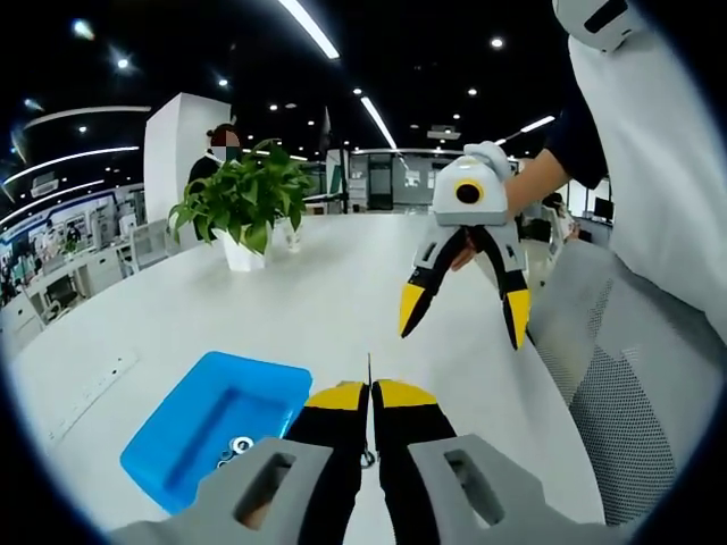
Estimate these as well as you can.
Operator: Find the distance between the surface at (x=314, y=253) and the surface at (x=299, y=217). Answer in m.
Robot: 0.155
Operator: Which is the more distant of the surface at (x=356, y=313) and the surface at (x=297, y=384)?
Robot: surface at (x=356, y=313)
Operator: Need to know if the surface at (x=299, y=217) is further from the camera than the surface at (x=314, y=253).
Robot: no
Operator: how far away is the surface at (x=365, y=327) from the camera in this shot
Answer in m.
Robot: 0.346
